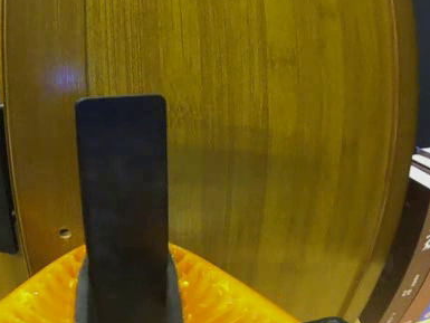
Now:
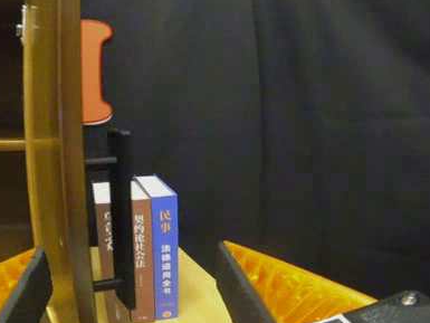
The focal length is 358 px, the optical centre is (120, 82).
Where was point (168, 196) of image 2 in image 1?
out of view
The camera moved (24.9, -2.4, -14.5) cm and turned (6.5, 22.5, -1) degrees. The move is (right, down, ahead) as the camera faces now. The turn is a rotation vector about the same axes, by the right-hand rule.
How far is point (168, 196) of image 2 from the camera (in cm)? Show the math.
In image 1: out of view, so can't triangulate
Estimated depth ≈ 50.1 cm
